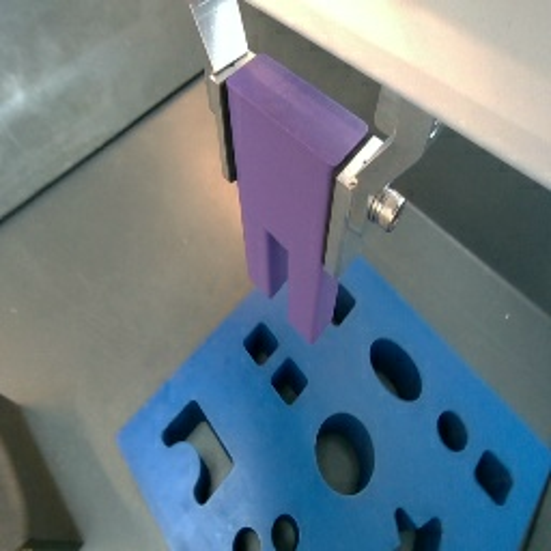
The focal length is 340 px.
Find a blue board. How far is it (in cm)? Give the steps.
Position in the image: (440, 455)
Endpoints: (145, 405), (504, 405)
Apparent size = 504 − 145 = 359 px
Physical size ≈ 27.3 cm
Depth = focal length × physical size ÷ apparent size = 340 × 27.3 ÷ 359 = 25.9 cm
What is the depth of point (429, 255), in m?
0.370
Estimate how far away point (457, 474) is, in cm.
23.4
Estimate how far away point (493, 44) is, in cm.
6.0
